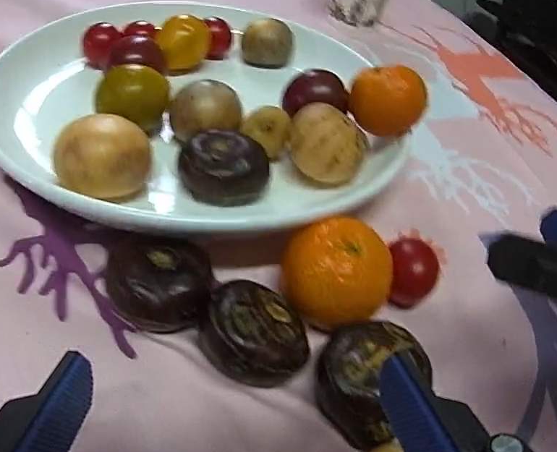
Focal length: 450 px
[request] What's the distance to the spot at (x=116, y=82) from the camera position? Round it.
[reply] about 21 cm
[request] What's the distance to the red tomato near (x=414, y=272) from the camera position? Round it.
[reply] about 19 cm
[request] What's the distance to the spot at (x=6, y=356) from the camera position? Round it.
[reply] about 14 cm
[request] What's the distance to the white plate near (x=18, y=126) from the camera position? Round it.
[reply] about 21 cm
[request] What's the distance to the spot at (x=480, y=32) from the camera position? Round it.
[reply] about 125 cm
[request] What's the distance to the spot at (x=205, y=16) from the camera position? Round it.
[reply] about 33 cm
